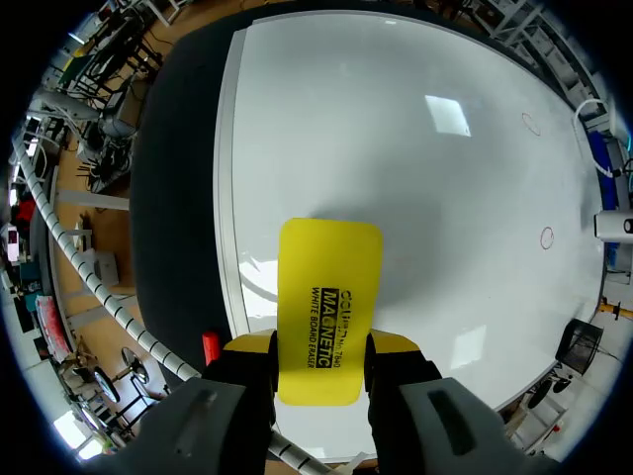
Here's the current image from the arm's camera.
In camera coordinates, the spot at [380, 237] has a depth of 9.1 centimeters.
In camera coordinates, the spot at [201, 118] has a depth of 15.0 centimeters.
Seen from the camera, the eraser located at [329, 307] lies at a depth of 8.8 centimeters.
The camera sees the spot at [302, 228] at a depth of 8.7 centimeters.
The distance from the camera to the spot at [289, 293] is 8.7 centimeters.
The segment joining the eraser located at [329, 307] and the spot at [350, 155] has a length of 11.1 centimeters.
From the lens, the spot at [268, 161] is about 14.7 centimeters away.
